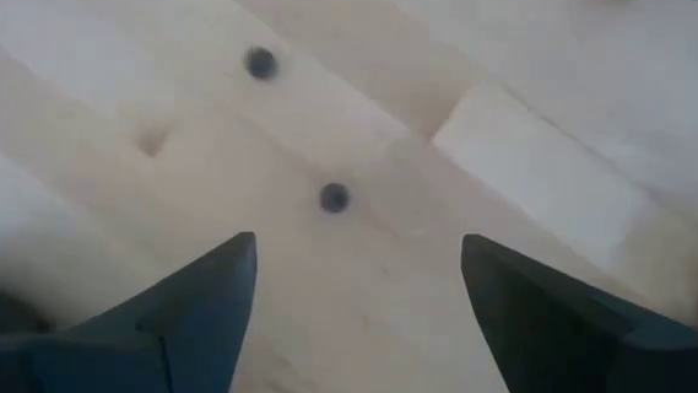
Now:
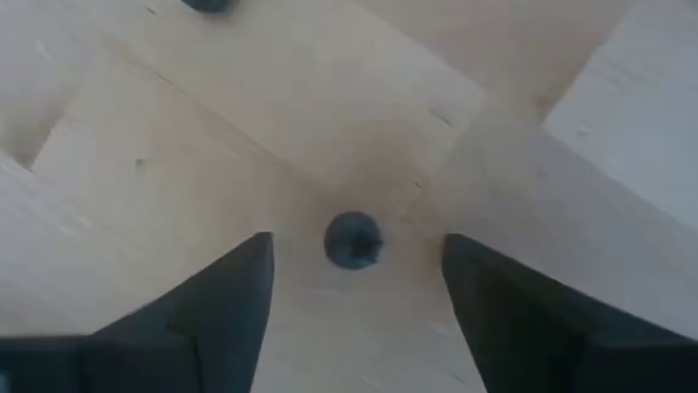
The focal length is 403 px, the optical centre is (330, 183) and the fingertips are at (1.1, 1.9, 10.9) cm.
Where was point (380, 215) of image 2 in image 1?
[349, 184]
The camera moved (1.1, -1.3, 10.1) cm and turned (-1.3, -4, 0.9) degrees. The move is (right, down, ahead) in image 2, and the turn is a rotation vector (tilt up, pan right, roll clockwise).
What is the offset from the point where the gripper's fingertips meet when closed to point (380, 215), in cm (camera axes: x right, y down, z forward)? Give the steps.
Match in image 1: (349, 184)
Lens distortion: small
Without the rotation = (349, 184) rotated by (1.3, 4, -0.9) degrees = (377, 174)
Parallax in y = 174 - 215 = -41 px
Pixels from centre = 174 - 183 = -9 px
Depth = (focal length · move down - pixels from centre · move ahead) / parallax = (403 · (-1.3) - (-9) · 10.1) / (-41) = (-523.9 - (-90.9)) / (-41) = -433 / (-41) = 10.6 cm
Right of the camera = (x - centre x) · depth / focal length = (380 - 330) · 10.6 / 403 = 1.3 cm
Down from the camera = (y - centre y) · depth / focal length = (215 - 183) · 10.6 / 403 = 0.8 cm
Offset = (right, down, depth) - fingertips = (1.3, 0.8, 10.6) - (1.1, 1.9, 10.9) = (0.2, -1.1, -0.3) cm
Between the fingers? maybe
